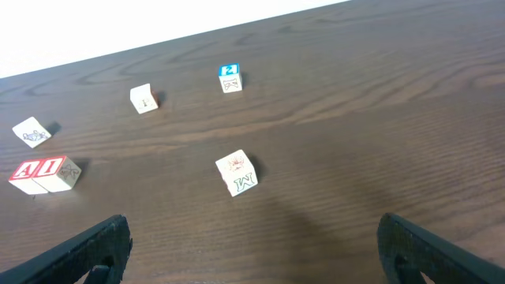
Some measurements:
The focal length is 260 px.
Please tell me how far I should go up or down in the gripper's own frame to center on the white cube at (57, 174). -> 8.5 cm down.
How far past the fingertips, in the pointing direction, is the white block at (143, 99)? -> Approximately 29.5 cm.
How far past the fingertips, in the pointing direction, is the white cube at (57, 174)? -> Approximately 17.5 cm.
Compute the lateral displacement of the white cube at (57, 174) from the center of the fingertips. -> 22.2 cm to the left.
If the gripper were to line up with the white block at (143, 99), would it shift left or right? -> Left.
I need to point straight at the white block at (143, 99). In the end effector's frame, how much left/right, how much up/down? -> 16.0 cm to the left, 2.9 cm down.
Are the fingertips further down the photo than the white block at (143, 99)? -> Yes.
